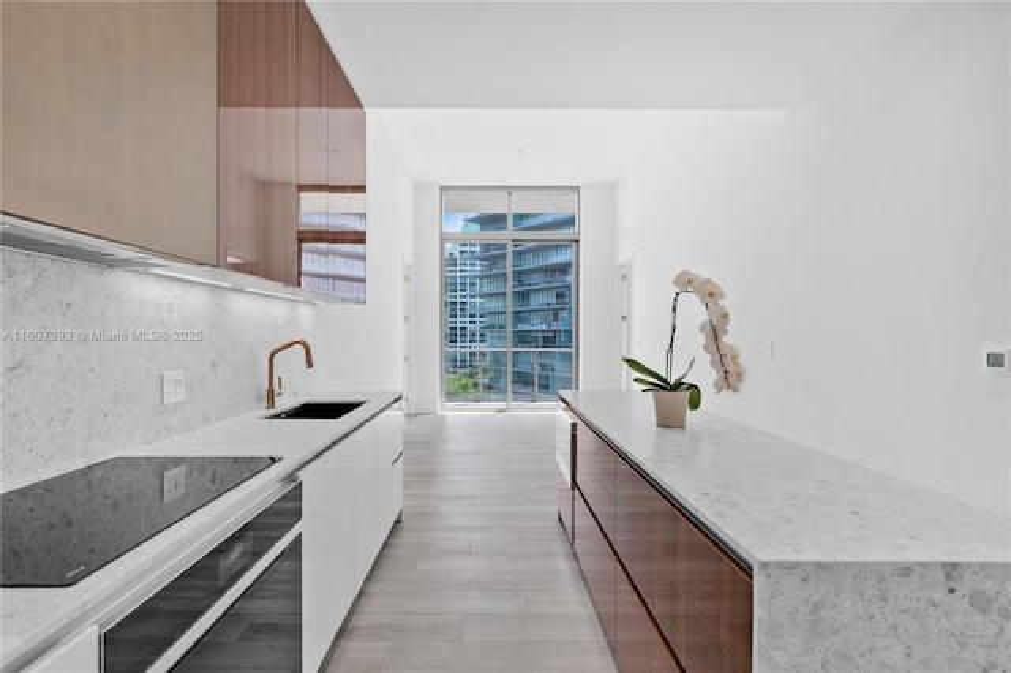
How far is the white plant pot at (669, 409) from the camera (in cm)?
208.6
